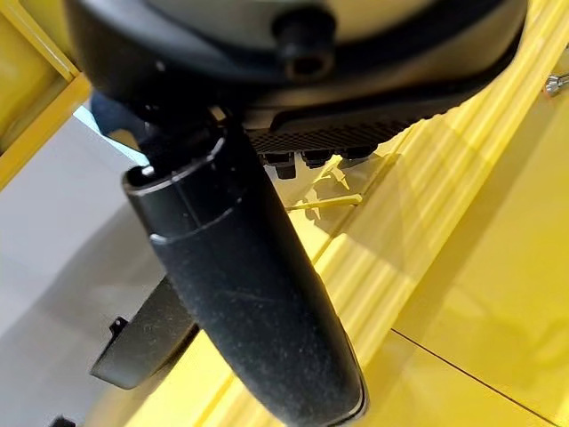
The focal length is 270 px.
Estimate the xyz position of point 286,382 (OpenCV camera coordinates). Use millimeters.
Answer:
(1, 42, 71)

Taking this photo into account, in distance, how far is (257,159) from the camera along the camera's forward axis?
61 millimetres

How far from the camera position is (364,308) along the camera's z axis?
130 millimetres

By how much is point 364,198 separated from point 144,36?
0.107 m

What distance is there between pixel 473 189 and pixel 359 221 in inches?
2.97

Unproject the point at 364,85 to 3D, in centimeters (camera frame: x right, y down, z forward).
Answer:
(1.6, -2.7, 5.3)

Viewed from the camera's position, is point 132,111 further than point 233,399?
No

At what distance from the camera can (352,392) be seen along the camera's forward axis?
7.8 centimetres

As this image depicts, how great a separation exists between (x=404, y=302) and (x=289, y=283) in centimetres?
9.4

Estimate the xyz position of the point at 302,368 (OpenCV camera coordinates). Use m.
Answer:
(0.005, 0.039, 0.071)

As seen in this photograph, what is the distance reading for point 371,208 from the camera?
0.128 m

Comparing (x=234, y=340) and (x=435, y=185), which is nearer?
(x=234, y=340)

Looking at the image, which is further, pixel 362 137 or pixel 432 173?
pixel 432 173

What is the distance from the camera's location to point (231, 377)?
0.417ft

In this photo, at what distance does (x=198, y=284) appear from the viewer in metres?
0.061

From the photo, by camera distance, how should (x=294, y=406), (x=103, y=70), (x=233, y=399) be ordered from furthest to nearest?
(x=233, y=399) > (x=294, y=406) > (x=103, y=70)

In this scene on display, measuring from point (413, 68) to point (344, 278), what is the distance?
3.72 inches

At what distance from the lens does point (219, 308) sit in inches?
2.48

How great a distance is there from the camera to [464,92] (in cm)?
5.8

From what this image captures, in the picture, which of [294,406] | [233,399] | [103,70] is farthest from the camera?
[233,399]

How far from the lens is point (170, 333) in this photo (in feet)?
0.682

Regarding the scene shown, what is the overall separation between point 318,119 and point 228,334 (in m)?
0.055
